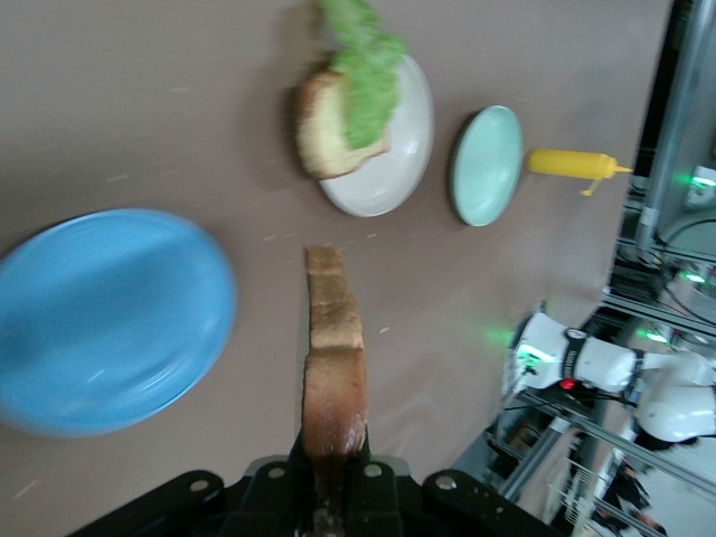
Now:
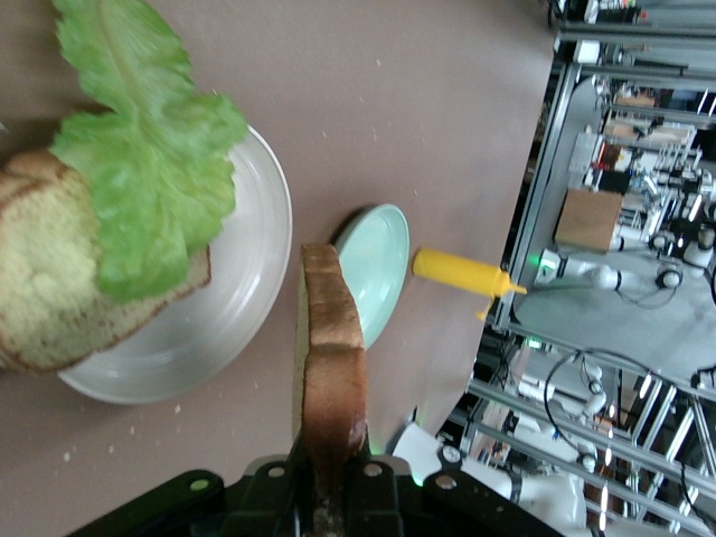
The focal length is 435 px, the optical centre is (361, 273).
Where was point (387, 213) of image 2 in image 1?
[499, 112]
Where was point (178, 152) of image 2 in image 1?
[375, 67]
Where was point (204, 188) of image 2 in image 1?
[386, 86]
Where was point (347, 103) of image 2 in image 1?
[461, 31]
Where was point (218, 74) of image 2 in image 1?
[383, 25]
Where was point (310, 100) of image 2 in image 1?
[436, 32]
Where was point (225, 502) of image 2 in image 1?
on the gripper
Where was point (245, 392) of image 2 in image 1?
[407, 238]
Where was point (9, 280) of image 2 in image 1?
[320, 127]
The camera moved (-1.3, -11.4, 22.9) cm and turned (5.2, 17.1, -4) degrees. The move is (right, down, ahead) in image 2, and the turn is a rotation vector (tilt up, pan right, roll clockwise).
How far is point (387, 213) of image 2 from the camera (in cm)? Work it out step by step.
In image 1: (499, 112)
Lens distortion: small
Corrected for the turn = (499, 112) rotated by (-5.2, -17.1, 4) degrees = (372, 167)
Parallax in y = 167 - 213 = -46 px
Pixels from centre = 167 - 273 = -106 px
Depth = (focal length × move down - pixels from centre × move ahead) / parallax = (435 × (-11.4) - (-106) × 22.9) / (-46) = (-4959 - (-2427.4)) / (-46) = -2531.6 / (-46) = 55.0 cm
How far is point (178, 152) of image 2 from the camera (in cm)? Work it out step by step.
In image 1: (375, 67)
Lens distortion: small
Corrected for the turn = (375, 67) rotated by (-5.2, -17.1, 4) degrees = (258, 105)
Parallax in x = 258 - 178 = 80 px
Pixels from centre = 258 - 361 = -103 px
Depth = (focal length × move right - pixels from centre × move ahead) / parallax = (435 × (-1.3) - (-103) × 22.9) / 80 = (-565.5 - (-2358.7)) / 80 = 1793.2 / 80 = 22.4 cm
